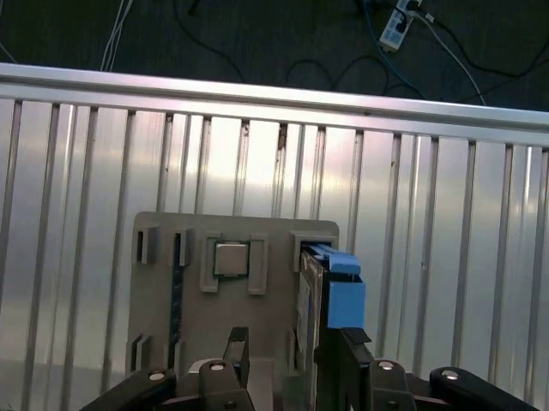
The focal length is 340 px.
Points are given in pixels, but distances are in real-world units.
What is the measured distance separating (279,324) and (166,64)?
113.4 centimetres

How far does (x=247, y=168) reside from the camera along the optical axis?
1.160 ft

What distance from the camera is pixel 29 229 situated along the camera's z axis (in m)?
0.350

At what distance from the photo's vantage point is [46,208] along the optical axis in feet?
1.159

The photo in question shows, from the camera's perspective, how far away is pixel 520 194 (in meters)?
0.355

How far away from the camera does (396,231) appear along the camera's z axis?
1.160ft

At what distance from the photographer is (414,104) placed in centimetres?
35.5

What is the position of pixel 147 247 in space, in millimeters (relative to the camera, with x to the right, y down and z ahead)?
(-119, 34, 320)

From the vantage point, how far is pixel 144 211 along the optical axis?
0.344m

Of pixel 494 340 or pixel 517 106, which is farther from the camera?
pixel 517 106

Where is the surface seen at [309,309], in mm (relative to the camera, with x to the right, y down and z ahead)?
(25, 68, 232)

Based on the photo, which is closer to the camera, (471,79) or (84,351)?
(84,351)

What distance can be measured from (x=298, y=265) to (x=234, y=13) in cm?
118.5

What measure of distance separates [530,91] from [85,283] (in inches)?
59.28

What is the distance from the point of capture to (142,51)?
1202 mm

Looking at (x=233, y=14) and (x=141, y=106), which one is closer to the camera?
(x=141, y=106)

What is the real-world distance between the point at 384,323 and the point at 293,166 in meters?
0.188

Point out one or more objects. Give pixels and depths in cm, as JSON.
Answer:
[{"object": "disk", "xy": [312, 290], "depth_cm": 22.4}, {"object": "small square chip", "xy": [231, 257], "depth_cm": 33.3}]
